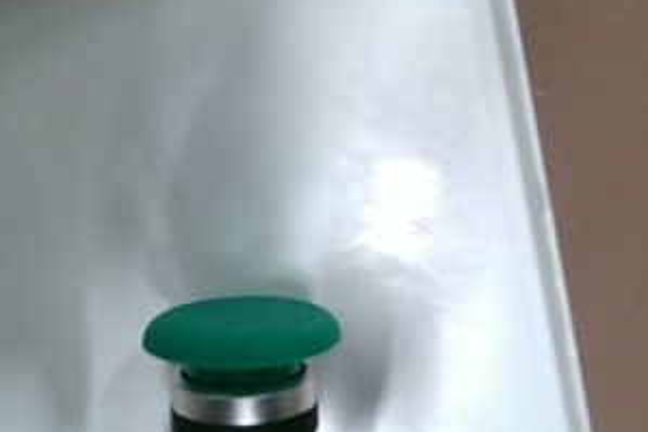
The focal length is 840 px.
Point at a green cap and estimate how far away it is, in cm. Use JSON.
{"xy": [235, 346], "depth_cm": 17.5}
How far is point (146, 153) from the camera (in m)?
0.199
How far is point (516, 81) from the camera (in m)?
0.207
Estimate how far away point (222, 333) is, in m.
0.177
